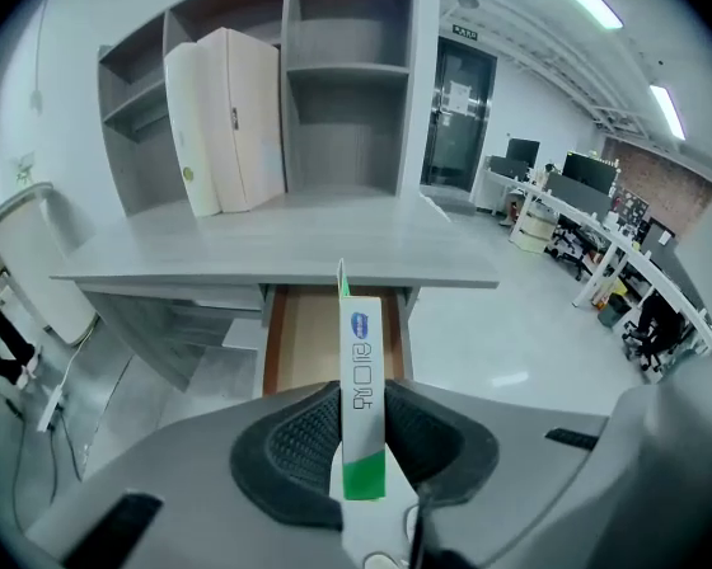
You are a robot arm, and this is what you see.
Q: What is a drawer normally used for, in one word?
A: Storage
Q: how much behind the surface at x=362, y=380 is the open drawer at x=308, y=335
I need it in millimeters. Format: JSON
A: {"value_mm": 195}
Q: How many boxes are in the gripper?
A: Just one
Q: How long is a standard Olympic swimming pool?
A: 50 metres
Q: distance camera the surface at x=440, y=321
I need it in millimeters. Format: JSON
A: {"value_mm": 1127}
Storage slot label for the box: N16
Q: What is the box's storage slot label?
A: The box's storage slot label is N16.
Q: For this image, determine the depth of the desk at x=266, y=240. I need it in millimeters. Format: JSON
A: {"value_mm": 234}
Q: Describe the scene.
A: A gripper holds a slim white and green box in front of a grey desk with shelves and an open drawer. Behind it is an office with a glass door, a row of workstations with monitors, and a brick wall.
